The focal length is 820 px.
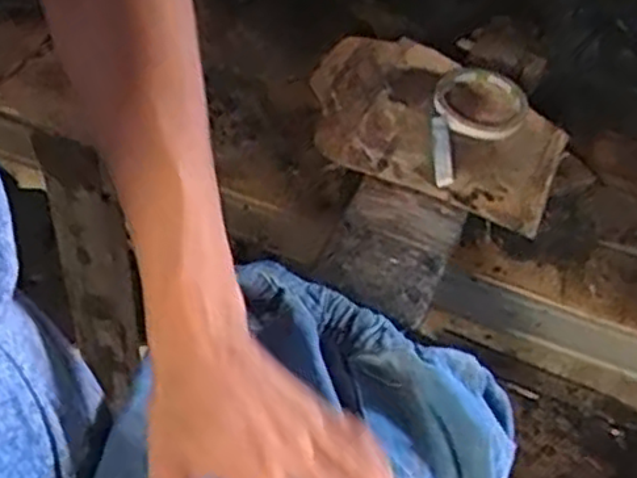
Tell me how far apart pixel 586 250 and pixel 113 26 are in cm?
46.1

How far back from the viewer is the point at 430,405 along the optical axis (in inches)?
20.72

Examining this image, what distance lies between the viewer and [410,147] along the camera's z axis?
704mm

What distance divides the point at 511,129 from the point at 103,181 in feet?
1.294

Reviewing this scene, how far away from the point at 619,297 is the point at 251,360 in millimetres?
371

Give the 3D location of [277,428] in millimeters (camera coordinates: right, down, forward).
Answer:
(-22, 104, 443)

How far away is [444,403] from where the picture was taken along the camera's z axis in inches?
20.58

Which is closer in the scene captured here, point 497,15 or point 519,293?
point 519,293

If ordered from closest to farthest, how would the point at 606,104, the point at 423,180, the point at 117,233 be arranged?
the point at 423,180 → the point at 606,104 → the point at 117,233

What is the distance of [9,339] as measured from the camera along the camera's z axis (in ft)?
1.367

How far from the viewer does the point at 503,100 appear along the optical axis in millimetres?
733

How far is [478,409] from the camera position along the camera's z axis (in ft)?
1.756

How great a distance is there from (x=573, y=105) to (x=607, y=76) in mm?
49

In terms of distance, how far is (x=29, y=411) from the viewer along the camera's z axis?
1.364ft

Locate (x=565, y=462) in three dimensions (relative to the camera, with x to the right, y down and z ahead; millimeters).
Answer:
(434, 394, 1402)

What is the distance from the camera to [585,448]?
1.415 meters

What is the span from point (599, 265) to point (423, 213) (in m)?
0.174

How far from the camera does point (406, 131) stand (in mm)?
715

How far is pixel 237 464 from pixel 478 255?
1.142ft

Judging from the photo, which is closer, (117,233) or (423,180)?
(423,180)

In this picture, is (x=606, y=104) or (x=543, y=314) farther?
(x=606, y=104)

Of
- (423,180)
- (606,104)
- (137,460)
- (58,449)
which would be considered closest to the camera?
(58,449)

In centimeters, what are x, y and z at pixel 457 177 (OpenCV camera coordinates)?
(11.8, -5.1, 69.1)
